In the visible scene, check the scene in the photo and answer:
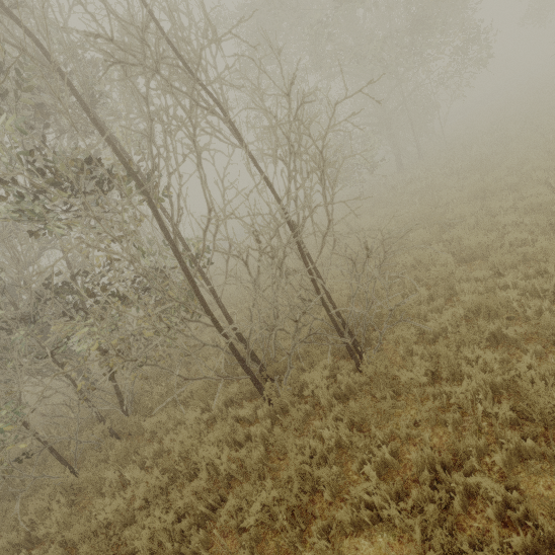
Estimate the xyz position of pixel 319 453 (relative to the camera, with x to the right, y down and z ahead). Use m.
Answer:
(0.60, 2.59, 4.85)

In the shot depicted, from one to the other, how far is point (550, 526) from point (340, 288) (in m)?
6.61

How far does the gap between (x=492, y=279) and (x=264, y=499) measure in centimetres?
605

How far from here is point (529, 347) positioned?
4.96 m

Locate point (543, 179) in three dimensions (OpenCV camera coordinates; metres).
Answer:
(7.34, -2.72, 9.41)

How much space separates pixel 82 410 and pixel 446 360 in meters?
10.0

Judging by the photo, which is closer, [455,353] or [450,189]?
[455,353]

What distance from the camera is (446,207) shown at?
36.9 ft

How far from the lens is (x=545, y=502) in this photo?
3.17m

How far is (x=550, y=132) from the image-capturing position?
1328 cm

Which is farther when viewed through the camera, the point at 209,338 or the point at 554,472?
the point at 209,338

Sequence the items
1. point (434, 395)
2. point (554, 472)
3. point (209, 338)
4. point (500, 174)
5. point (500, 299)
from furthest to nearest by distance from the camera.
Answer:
point (500, 174), point (209, 338), point (500, 299), point (434, 395), point (554, 472)

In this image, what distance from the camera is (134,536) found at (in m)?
4.93

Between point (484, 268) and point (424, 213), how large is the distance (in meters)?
4.65

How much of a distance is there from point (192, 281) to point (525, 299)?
5.69 m

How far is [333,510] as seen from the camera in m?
3.93

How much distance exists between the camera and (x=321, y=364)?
21.2ft

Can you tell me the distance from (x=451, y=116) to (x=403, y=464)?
3372 centimetres

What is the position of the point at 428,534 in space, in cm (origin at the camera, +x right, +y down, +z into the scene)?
(149, 255, 334)

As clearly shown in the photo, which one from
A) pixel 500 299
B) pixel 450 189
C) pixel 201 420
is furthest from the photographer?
pixel 450 189

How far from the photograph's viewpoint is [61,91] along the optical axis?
23.2ft

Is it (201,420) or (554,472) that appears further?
(201,420)

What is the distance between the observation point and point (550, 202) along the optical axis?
8040 millimetres
